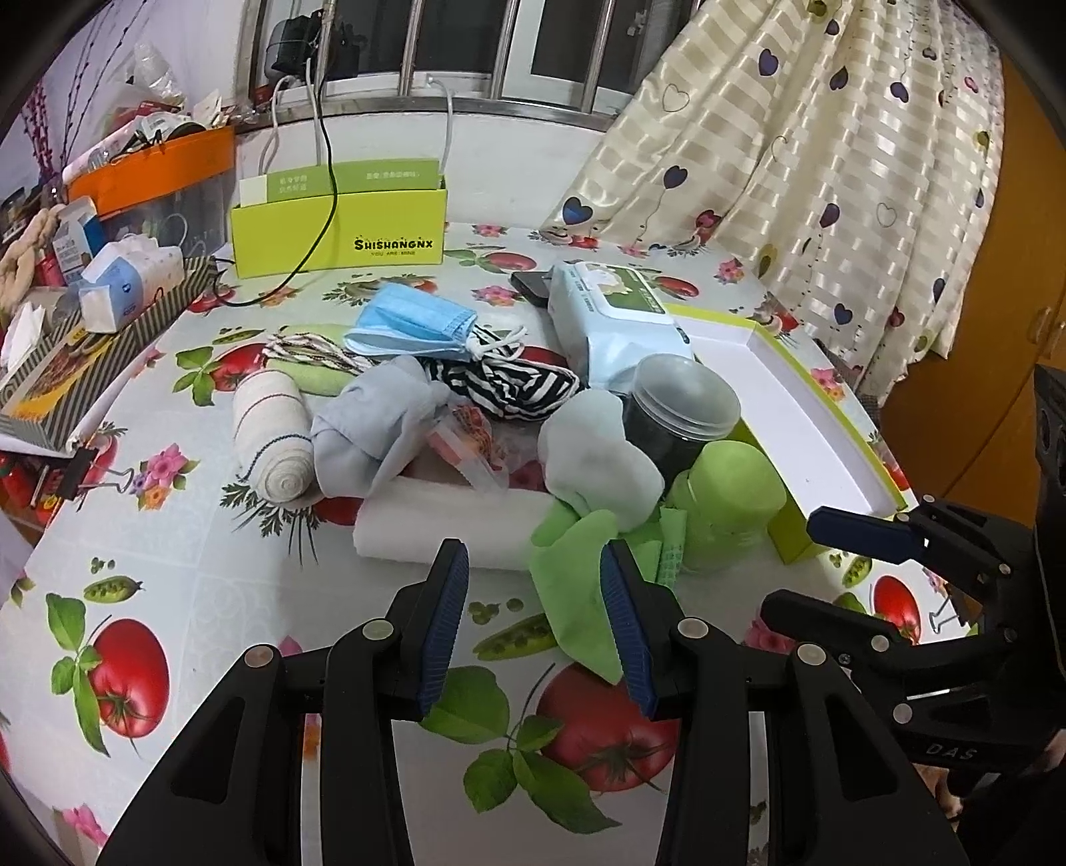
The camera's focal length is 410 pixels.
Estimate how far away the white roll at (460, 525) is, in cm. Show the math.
Physical size ≈ 8.5 cm
Edges: (357, 514), (532, 533)
Size in pixels = √((532 - 357)² + (533 - 514)²) = 176 px
Distance = focal length × physical size / size in pixels = 410 × 8.5 / 176 = 19.8 cm
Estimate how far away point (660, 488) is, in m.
0.212
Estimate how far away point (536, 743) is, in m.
0.138
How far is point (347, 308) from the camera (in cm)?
35.1
